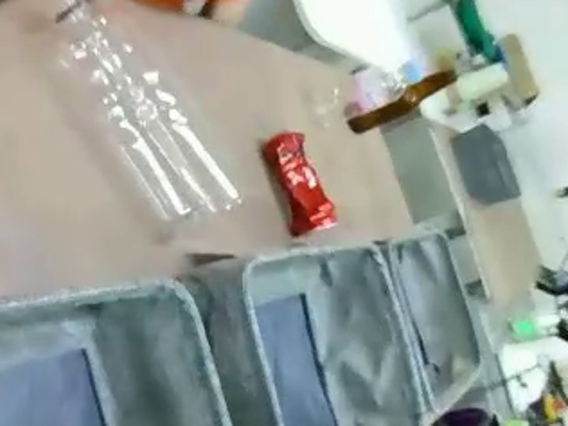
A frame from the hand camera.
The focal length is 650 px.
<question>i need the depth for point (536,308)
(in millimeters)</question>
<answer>2333mm.</answer>
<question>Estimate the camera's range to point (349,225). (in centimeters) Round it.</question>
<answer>93cm.</answer>
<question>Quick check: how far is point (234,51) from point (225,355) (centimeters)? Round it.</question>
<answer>47cm.</answer>
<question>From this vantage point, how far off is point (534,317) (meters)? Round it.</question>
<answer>2.21m.</answer>
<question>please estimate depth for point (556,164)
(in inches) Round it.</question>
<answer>124in.</answer>
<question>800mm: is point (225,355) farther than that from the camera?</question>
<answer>No.</answer>
